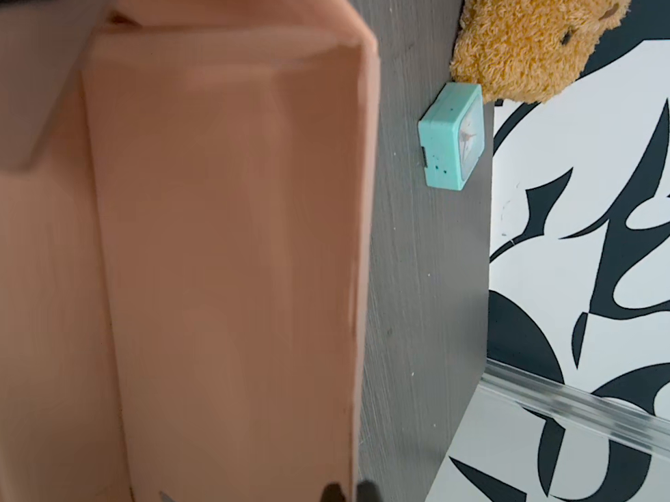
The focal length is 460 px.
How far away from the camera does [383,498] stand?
17.41 inches

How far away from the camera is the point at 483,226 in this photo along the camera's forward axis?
550 mm

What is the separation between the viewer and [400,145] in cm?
33.1

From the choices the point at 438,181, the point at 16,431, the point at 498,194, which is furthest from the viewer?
the point at 498,194

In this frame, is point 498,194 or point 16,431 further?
point 498,194

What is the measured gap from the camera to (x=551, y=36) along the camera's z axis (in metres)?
0.340

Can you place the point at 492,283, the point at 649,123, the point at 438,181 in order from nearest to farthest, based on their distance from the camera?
the point at 438,181
the point at 649,123
the point at 492,283

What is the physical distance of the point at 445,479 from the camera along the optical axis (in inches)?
25.76

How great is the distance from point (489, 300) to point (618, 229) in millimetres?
213

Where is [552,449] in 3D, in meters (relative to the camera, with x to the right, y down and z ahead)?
(0.318, 0.272, 0.662)

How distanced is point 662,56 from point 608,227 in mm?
189

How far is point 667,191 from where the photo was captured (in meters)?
0.490

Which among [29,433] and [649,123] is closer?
[29,433]

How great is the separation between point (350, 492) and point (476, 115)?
1.094 ft

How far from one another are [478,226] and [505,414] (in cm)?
34.0

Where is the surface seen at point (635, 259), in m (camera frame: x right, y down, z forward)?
(0.368, 0.010, 0.548)

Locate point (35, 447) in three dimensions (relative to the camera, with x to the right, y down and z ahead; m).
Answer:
(-0.097, 0.059, 0.153)

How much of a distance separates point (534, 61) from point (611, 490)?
55.2 centimetres

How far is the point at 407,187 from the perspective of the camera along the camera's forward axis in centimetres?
35.5

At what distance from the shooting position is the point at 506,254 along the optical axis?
2.102 feet

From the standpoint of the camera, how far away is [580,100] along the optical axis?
1.608 feet

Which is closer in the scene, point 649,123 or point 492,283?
point 649,123

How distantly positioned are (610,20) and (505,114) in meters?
0.195
